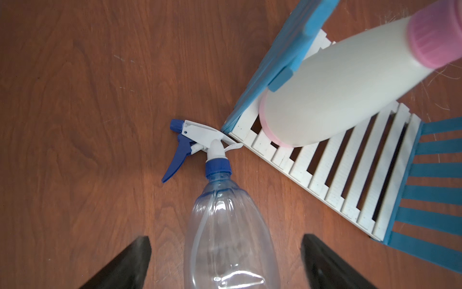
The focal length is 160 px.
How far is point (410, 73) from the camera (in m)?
0.095
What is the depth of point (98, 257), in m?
0.177
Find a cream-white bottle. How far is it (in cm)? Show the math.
Pixel: (358, 74)
Edge pixels: (347, 38), (385, 105)
Span in pixels = √((385 − 347)² + (105 − 38)²) = 77 px
Real span ≈ 5.3 cm
Distance from the camera = focal length × real span / span in pixels = 160 × 5.3 / 77 = 11.0 cm
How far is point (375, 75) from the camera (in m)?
0.104
